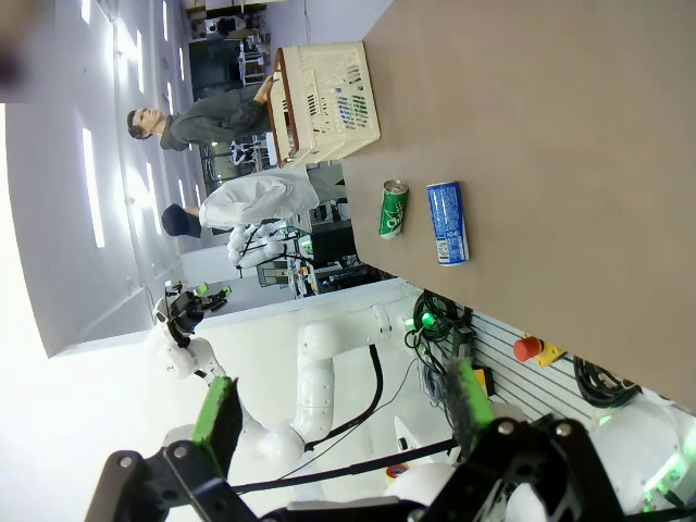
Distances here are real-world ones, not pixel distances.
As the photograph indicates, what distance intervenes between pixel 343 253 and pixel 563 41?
2.412 metres

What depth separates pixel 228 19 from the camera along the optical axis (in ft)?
15.405

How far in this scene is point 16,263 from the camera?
61.55 inches

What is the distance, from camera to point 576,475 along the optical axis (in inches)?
2.94

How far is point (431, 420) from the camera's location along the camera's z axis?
4.104 feet

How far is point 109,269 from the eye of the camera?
2.770m

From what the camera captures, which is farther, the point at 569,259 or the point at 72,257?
the point at 72,257

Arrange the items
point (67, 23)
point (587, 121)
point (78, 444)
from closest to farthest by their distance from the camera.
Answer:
point (587, 121)
point (78, 444)
point (67, 23)

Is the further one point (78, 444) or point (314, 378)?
point (78, 444)

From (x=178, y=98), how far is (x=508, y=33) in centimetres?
619.1

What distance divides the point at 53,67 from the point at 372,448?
3.247m

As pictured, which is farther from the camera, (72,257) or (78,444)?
(72,257)

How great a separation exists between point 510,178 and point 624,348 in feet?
0.870

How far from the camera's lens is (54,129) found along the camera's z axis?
206.0cm

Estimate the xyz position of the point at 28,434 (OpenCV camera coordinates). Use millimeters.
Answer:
(-1872, 966, 1611)

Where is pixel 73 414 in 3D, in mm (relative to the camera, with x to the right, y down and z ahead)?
(-1478, 781, 1655)

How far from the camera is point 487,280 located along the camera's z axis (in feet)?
1.971

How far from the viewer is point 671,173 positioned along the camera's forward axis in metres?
0.255

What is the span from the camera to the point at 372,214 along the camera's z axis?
3.577 ft

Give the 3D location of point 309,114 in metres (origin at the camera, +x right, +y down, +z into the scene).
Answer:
(-0.088, -0.348, 0.840)

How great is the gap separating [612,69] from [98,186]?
3405 mm

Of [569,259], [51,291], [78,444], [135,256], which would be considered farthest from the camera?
[135,256]

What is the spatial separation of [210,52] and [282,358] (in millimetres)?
5320
